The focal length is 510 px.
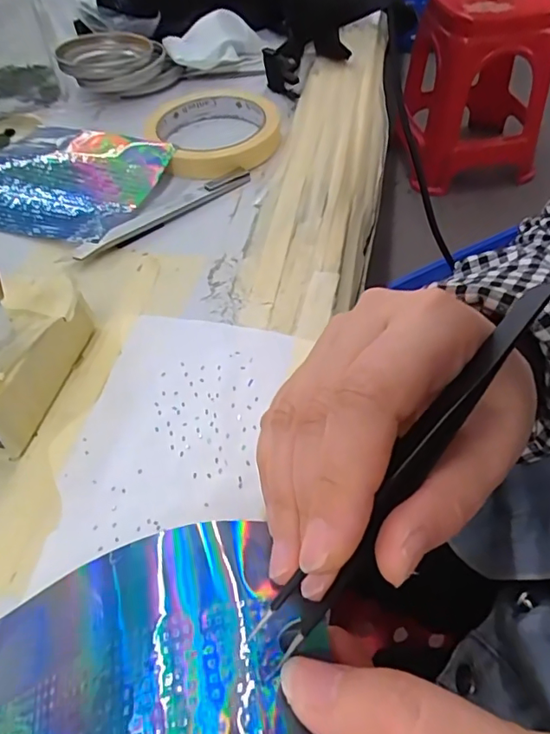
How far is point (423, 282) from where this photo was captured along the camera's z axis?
125.4cm

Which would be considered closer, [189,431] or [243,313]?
[189,431]

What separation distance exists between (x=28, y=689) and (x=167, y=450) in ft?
0.31

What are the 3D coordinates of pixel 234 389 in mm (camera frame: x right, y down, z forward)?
(-19, 10, 240)

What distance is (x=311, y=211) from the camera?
318 mm

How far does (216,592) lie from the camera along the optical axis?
0.15m

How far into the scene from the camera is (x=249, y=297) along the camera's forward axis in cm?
27.8

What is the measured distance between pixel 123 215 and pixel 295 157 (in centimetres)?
12.2

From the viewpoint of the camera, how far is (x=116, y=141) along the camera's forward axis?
0.36 m

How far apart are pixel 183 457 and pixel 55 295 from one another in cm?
9.7

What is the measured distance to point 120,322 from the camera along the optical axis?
274 mm

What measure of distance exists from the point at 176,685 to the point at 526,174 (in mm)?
1906

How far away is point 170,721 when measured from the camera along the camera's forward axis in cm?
12.7

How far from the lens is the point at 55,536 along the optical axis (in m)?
0.20

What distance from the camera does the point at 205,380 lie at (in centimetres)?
24.4

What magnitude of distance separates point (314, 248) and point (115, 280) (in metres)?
0.12

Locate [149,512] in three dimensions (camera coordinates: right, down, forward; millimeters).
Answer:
(-50, 58, 206)

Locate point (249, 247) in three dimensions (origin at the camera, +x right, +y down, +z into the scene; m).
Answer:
(-0.015, -0.070, 0.302)

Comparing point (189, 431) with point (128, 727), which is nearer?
point (128, 727)

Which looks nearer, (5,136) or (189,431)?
(189,431)

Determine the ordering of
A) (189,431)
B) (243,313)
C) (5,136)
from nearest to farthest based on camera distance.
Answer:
(189,431)
(243,313)
(5,136)

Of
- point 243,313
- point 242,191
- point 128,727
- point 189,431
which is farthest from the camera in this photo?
point 242,191

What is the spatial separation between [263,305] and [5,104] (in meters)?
0.32
